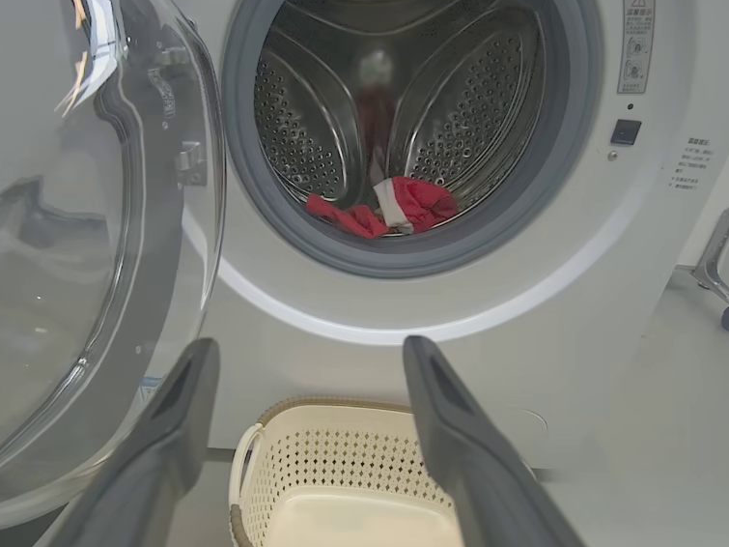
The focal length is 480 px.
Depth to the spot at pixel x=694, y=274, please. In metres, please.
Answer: 1.147 metres
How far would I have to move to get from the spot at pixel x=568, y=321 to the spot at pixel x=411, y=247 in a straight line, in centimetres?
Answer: 17.2 centimetres
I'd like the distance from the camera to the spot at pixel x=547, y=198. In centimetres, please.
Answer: 44.7 centimetres
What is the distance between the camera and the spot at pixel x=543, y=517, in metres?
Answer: 0.065 metres
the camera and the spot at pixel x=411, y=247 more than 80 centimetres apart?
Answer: no
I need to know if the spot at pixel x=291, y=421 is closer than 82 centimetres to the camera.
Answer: yes
